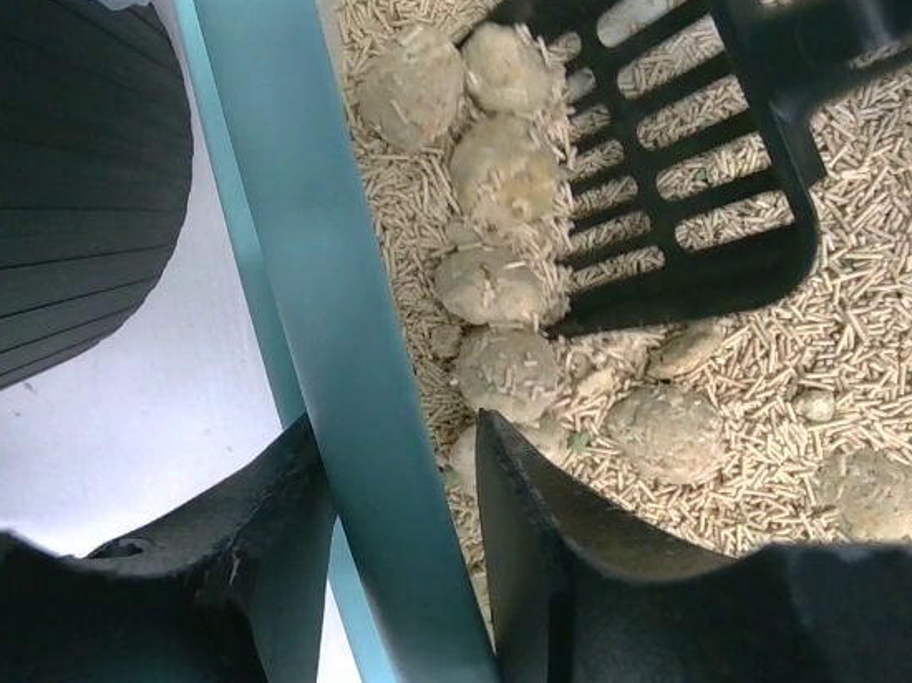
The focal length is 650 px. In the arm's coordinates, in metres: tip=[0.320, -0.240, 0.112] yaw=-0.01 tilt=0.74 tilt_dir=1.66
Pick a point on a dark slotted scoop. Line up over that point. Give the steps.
Dark slotted scoop: pixel (791, 55)
Spot straight below the gripper: (407, 423)
Error right in the image ≈ 0.077 m
Error up in the image ≈ 0.079 m
Image right, in the arm's axes = (cos(yaw), sin(yaw)) = (cos(-0.01), sin(-0.01)) = (1.000, -0.010)
Image up, in the arm's axes = (-sin(yaw), cos(yaw)) = (0.010, 1.000)
Move = error right × image right + error up × image up = 0.077 × (1.000, -0.010) + 0.079 × (0.010, 1.000) = (0.078, 0.078) m
Goal = tip + move = (0.320, -0.240) + (0.078, 0.078) = (0.398, -0.162) m
Distance to move = √(0.078² + 0.078²) = 0.110 m
Lined up before the move (within 0.02 m)? 0.110 ≥ 0.02, so no
